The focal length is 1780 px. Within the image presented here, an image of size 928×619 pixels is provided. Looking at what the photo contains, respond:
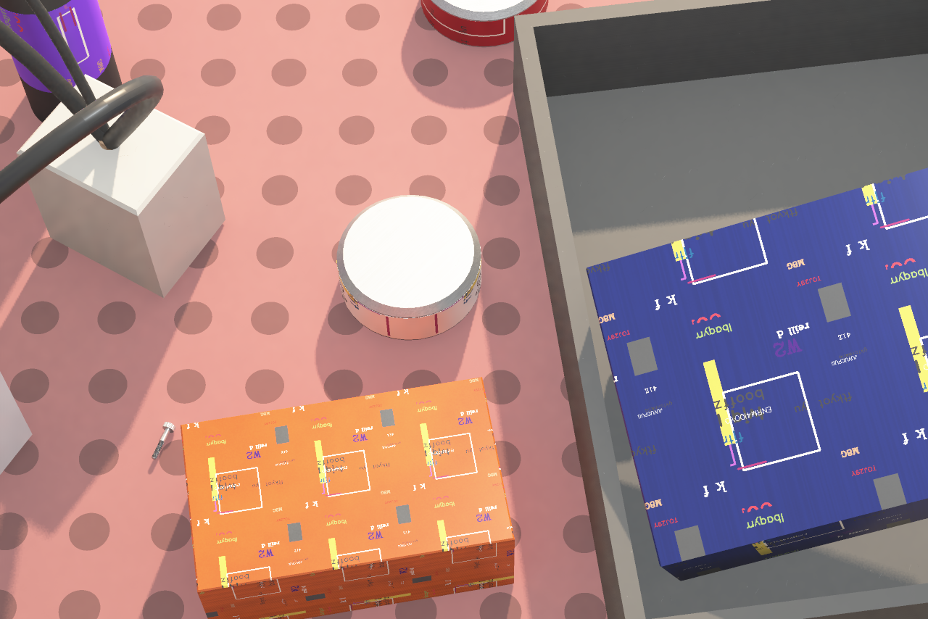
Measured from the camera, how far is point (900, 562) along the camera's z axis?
38.43 inches

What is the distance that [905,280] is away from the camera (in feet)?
2.945

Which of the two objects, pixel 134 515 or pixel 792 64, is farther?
pixel 792 64

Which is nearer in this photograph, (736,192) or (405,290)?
(405,290)

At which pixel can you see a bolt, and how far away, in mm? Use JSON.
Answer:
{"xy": [167, 430], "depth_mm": 1022}

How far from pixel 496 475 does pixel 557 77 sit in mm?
300

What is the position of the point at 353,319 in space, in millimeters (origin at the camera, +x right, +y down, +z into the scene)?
(-66, 6, 1062)

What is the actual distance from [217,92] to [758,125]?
1.139 feet

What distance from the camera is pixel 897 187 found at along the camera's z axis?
35.87 inches

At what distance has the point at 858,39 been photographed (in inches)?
44.46

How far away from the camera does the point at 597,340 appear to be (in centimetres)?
104.9

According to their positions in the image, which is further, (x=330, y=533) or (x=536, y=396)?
(x=536, y=396)

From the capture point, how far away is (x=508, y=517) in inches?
36.53

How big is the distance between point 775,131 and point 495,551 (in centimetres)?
35.5

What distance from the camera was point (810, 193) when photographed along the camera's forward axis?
3.604ft

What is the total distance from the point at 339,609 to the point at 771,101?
431 millimetres

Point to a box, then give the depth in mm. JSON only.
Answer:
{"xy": [347, 504], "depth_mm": 933}

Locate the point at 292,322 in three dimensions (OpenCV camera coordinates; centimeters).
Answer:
(-10.2, 0.8, 106.2)

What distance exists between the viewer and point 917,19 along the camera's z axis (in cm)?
112.0
